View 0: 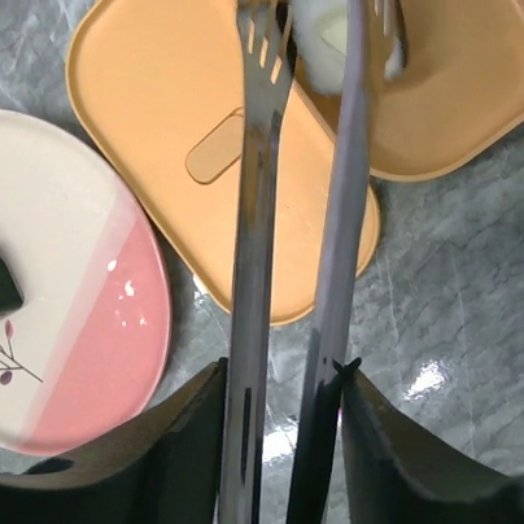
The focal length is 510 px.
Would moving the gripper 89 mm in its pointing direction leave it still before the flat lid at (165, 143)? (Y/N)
Y.
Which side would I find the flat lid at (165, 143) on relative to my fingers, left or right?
Left.
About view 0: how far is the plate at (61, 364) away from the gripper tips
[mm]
218 mm.
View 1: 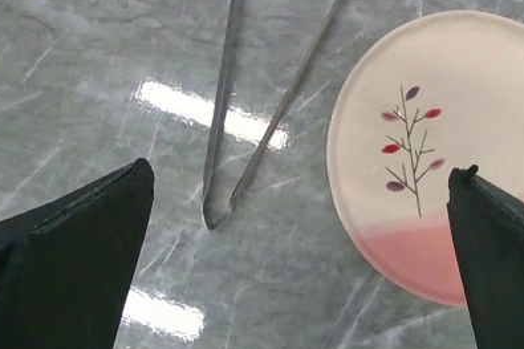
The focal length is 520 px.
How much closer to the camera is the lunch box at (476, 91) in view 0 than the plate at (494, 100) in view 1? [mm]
152 mm.
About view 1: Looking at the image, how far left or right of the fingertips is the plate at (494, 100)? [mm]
Right by 132 mm.
